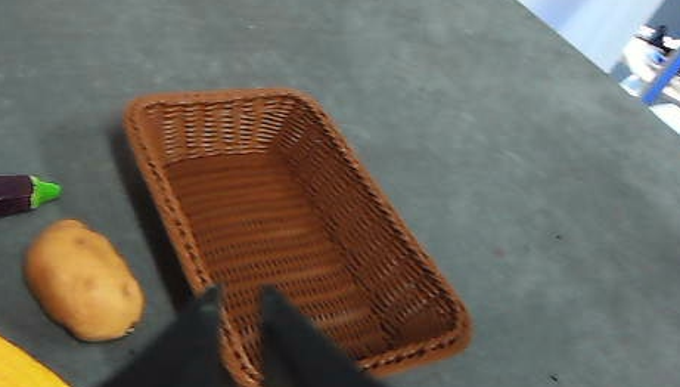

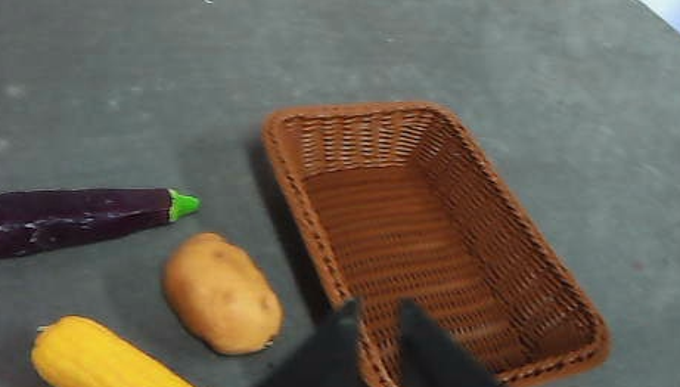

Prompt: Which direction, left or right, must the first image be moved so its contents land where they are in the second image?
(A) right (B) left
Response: A

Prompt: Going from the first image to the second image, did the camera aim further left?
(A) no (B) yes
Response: B

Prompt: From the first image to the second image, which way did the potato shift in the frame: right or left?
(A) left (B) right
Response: B

